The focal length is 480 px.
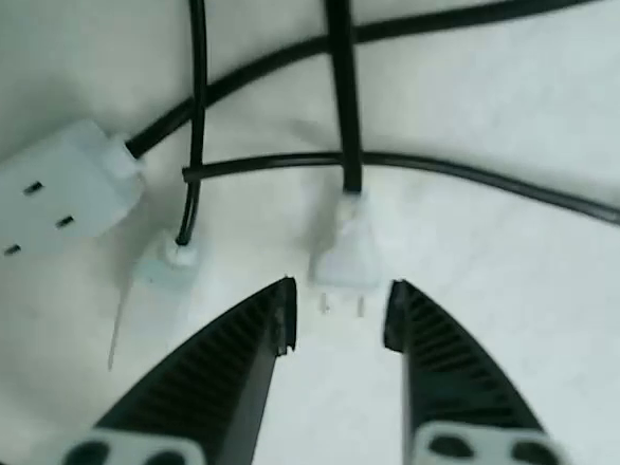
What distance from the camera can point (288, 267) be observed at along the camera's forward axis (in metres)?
0.166

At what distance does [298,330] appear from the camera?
0.182 meters

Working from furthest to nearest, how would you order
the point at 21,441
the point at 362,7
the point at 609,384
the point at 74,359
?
the point at 21,441 > the point at 74,359 > the point at 609,384 > the point at 362,7

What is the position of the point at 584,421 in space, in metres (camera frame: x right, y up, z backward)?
(0.114, -0.078, -0.193)

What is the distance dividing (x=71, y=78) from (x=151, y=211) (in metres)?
0.045

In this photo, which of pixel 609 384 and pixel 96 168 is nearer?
pixel 96 168

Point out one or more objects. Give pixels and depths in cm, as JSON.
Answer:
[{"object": "outlet socket", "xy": [53, 189], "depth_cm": 13.5}, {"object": "white counter", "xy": [529, 301], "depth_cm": 16.2}, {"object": "white two-prong plug", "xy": [344, 256], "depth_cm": 15.5}]

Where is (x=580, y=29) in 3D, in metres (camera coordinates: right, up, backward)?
(0.065, 0.049, -0.114)

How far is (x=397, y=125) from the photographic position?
0.436ft

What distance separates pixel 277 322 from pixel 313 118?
0.188ft

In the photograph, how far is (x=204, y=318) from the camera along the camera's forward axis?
184 mm

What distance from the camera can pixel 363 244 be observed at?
154mm

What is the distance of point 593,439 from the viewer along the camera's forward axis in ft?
0.652

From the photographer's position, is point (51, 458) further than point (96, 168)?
No

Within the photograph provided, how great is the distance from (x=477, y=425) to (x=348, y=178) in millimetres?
78

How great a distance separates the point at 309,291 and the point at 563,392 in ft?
0.361

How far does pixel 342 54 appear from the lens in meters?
0.117

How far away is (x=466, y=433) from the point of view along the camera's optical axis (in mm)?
76
